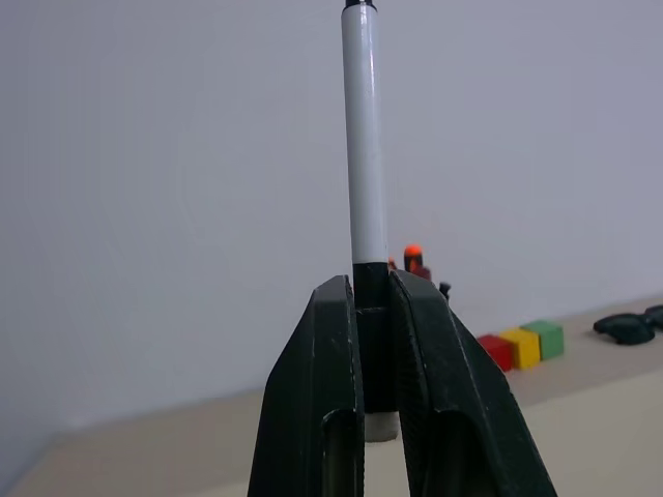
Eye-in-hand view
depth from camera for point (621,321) The depth is 56.8 centimeters.
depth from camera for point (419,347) The depth is 6.8 centimeters.
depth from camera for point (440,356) The depth is 6.5 centimeters.
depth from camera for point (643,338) The depth is 54.9 centimeters.
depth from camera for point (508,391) The depth is 6.2 centimeters.
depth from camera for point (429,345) The depth is 6.7 centimeters.
